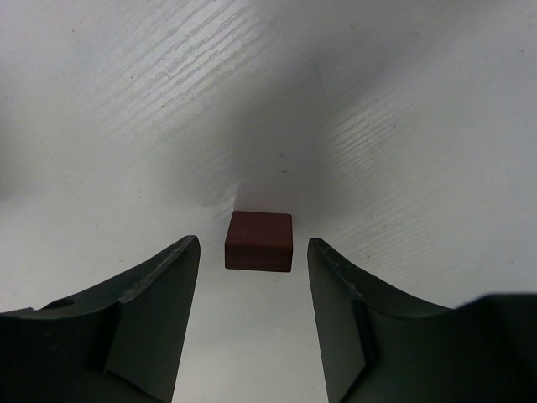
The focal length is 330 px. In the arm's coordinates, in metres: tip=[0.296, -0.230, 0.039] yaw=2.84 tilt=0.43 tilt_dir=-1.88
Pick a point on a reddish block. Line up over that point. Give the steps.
Reddish block: pixel (260, 237)
Spot straight below the gripper: (253, 244)
Offset right in the image: about 0.003 m
Offset up in the image: about 0.004 m
Image right, in the arm's axes = (cos(yaw), sin(yaw)) = (cos(2.84), sin(2.84)) = (-0.955, 0.297)
Image up, in the arm's axes = (-sin(yaw), cos(yaw)) = (-0.297, -0.955)
Move = offset right * image right + offset up * image up = 0.003 * (-0.955, 0.297) + 0.004 * (-0.297, -0.955) = (-0.004, -0.003) m
Target = tip + move = (0.296, -0.230) + (-0.004, -0.003) = (0.292, -0.233) m
Length of the move = sqrt((-0.004)^2 + (-0.003)^2) = 0.005 m
Lined up before moving (within 0.02 m)? 0.005 < 0.02, so yes
